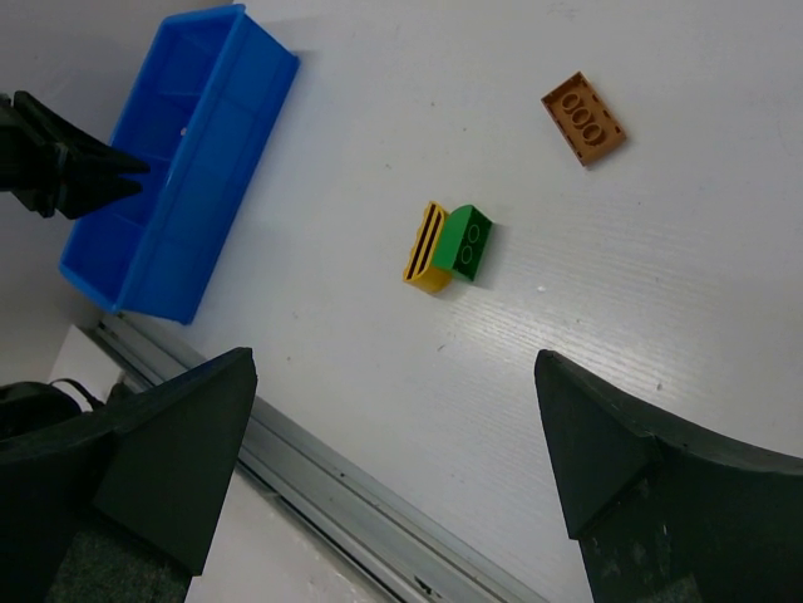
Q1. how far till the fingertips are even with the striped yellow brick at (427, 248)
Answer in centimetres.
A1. Approximately 17.3 cm.

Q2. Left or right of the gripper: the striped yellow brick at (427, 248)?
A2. I'm going with right.

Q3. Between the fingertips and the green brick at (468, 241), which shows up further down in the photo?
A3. In the photo, the fingertips appear further down.

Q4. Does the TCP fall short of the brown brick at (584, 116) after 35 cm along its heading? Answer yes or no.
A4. No.

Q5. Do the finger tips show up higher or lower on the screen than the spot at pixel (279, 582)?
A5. The finger tips are higher in the picture.

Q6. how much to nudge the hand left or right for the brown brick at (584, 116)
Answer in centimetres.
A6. About 12.1 cm to the right.

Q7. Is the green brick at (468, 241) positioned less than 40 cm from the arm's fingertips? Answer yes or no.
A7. Yes.

